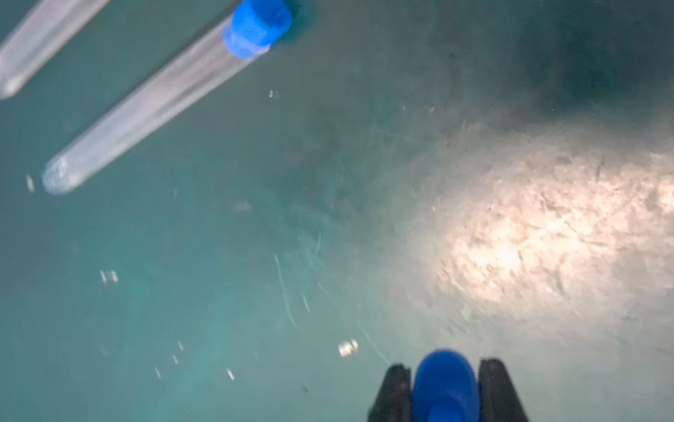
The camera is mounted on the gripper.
- Judging from the image, how far is pixel column 106, row 144 from pixel column 345, row 144 (inches)? Just the number.
= 4.8
- If you stretched a string from pixel column 57, row 282 straight to pixel column 410, row 284, how long would it be (inches)? Just the number.
= 8.5
- What depth would a depth sensor at the camera report for pixel column 57, row 282 (inches)? Just the number.
= 11.8
- Give me the range from the camera to pixel column 479, row 16. Use inches. Just the number.
= 4.9
- Along the viewing direction, how far away is pixel column 410, row 284 (inches)? Just the number.
= 7.0
